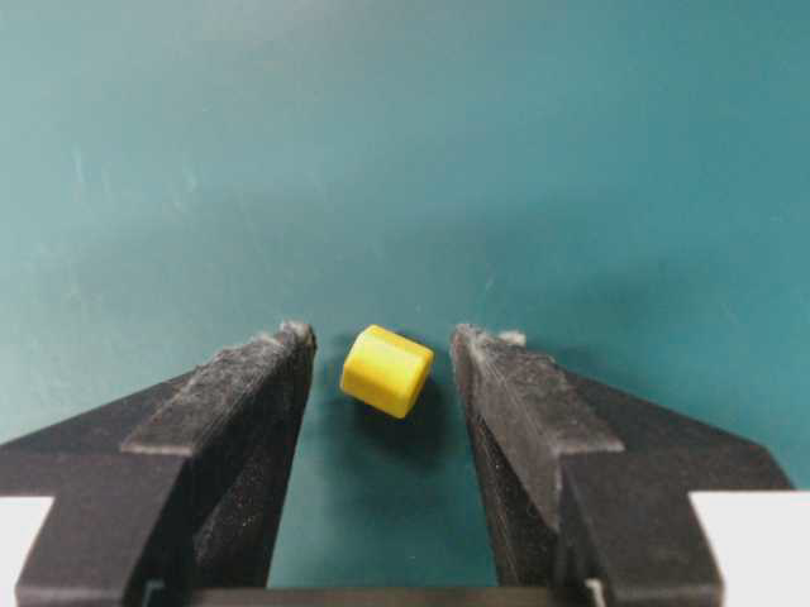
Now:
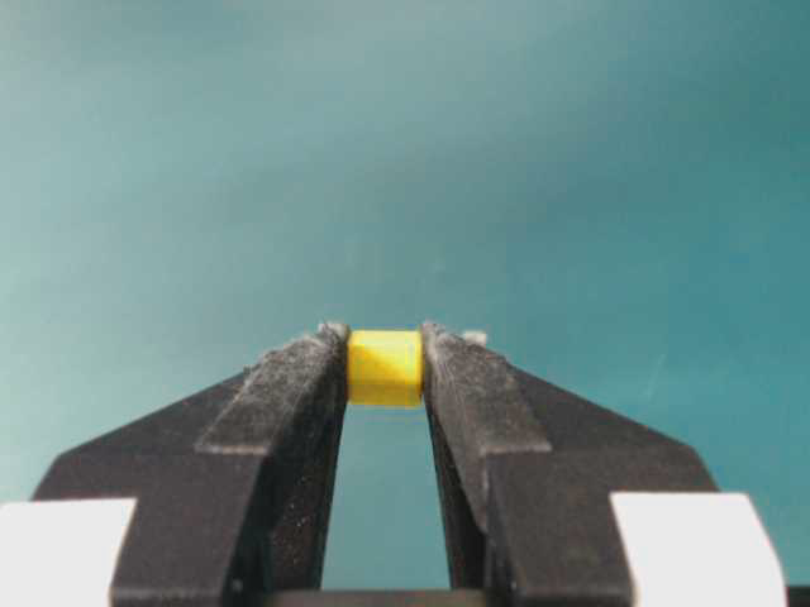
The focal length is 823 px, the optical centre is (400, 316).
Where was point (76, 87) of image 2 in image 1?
out of view
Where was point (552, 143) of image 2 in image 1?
[342, 26]
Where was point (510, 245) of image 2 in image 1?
[290, 165]
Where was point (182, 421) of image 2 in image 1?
on the gripper
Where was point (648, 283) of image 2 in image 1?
[475, 200]
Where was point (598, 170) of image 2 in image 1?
[403, 56]
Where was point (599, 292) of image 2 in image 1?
[410, 218]
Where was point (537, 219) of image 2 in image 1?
[325, 127]
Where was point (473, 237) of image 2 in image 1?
[241, 158]
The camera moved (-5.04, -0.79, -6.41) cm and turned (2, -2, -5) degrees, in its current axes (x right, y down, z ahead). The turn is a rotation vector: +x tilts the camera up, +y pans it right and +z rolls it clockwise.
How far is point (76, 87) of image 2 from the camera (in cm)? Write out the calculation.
Match in image 1: out of view, so can't triangulate
Depth by eye ≈ 28.0 cm
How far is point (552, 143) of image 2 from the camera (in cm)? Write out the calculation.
Match in image 1: (342, 26)
Lens distortion: small
With the camera's turn undone = (342, 26) rotated by (-2, 2, 5) degrees = (395, 56)
Parallax in x = 395 - 552 = -157 px
Pixels from centre = 395 - 400 = -5 px
Depth = (focal length * move right - pixels from centre * move ahead) / parallax = (823 * (-5.04) - (-5) * (-6.41)) / (-157) = (-4147.92 - 32.05) / (-157) = -4179.97 / (-157) = 26.6 cm
